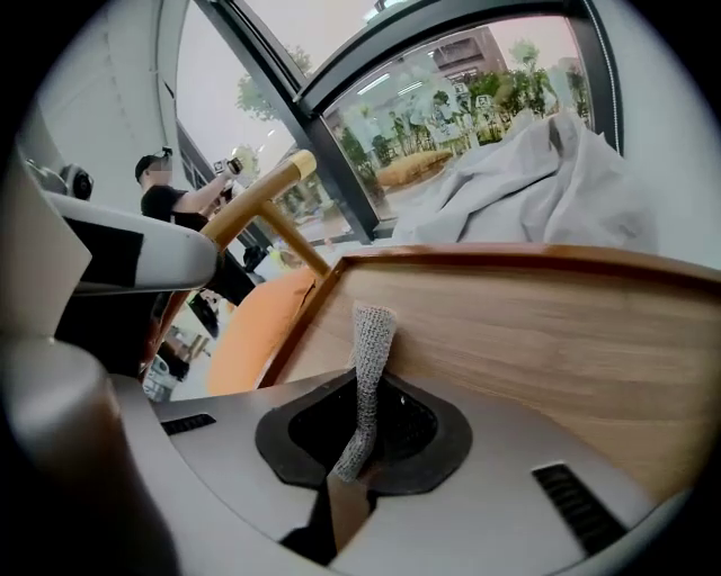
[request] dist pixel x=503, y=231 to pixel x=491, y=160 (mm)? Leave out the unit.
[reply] 245
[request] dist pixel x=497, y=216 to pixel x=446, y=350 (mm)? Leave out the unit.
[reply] 311
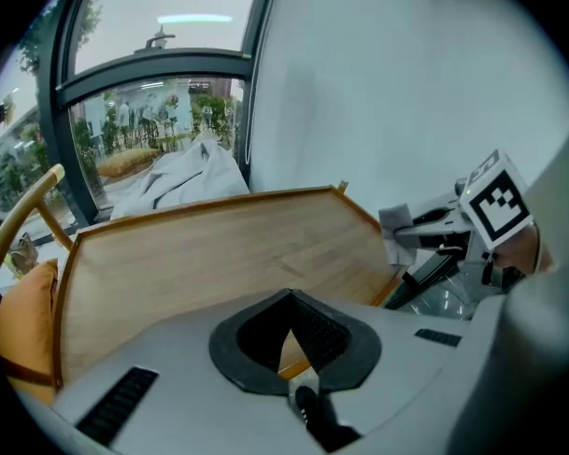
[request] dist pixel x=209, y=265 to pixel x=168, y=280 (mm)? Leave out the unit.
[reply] 60
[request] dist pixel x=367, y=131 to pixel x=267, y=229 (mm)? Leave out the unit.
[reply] 434
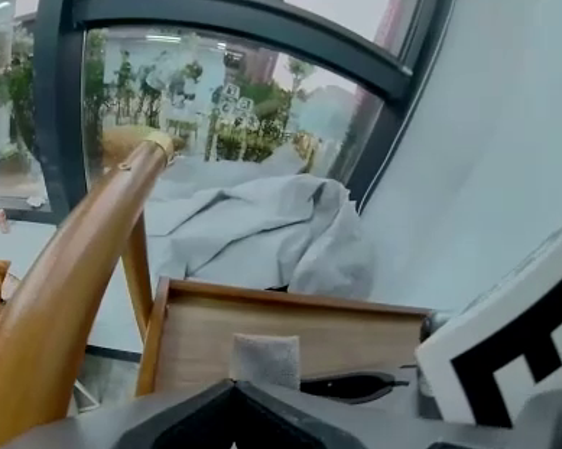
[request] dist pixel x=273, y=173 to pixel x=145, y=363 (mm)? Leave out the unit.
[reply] 754
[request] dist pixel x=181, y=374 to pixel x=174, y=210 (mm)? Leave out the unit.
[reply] 522
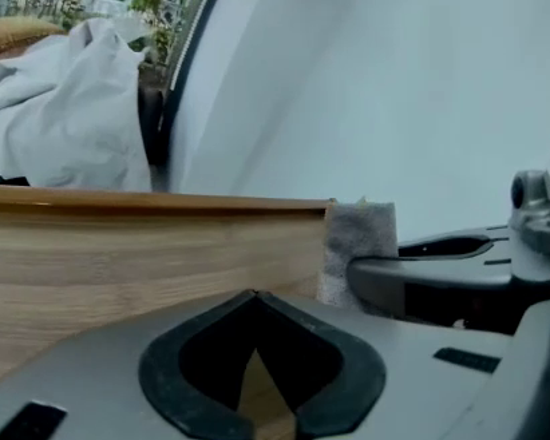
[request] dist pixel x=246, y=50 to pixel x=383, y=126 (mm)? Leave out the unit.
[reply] 199
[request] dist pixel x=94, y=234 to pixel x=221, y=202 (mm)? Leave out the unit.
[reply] 92
